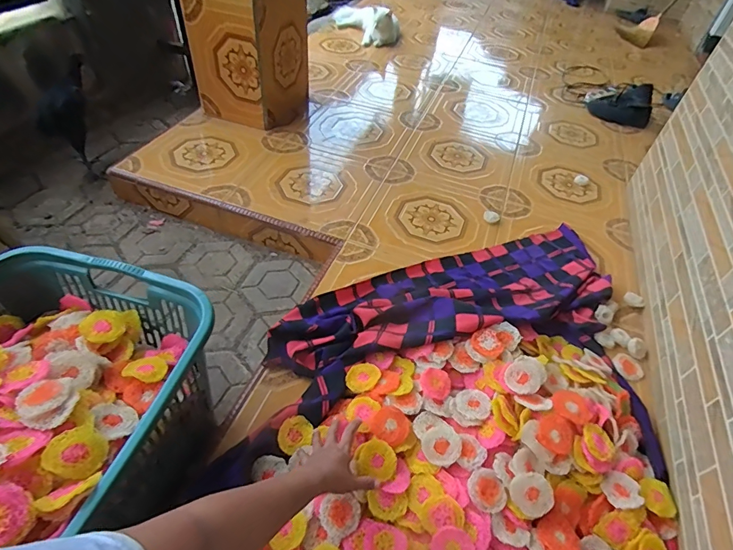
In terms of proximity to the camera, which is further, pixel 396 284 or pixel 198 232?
pixel 198 232

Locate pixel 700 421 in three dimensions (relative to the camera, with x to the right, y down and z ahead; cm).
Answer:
(56.9, 25.0, 71.7)

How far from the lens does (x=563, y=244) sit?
1.169 metres

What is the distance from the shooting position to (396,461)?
702 millimetres

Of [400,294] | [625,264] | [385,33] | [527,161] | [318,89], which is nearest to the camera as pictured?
[400,294]

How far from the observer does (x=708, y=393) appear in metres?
0.720

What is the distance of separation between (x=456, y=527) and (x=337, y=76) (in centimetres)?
165.0

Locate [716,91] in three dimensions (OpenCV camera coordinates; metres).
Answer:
(0.839, -0.440, 1.008)

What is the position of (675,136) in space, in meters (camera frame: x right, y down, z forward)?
(0.846, -0.378, 1.152)

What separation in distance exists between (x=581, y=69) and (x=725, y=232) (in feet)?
5.112

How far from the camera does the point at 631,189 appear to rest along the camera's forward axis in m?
1.317

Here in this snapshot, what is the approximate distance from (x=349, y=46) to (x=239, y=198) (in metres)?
1.205

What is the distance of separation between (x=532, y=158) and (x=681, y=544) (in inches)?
45.92

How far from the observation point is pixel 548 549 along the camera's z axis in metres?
0.640

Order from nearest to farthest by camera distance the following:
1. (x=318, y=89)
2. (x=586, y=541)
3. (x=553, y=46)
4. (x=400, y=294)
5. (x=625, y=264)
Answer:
1. (x=586, y=541)
2. (x=400, y=294)
3. (x=625, y=264)
4. (x=318, y=89)
5. (x=553, y=46)

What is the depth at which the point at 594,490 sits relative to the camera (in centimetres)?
69.7

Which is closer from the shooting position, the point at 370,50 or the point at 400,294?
the point at 400,294

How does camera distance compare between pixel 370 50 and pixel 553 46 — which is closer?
pixel 370 50

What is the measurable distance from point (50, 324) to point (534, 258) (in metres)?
1.076

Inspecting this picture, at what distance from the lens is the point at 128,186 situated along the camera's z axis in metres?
1.253

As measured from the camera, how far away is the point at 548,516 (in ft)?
2.199

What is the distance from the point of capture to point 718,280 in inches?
31.48

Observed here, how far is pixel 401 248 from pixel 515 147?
71.6 centimetres
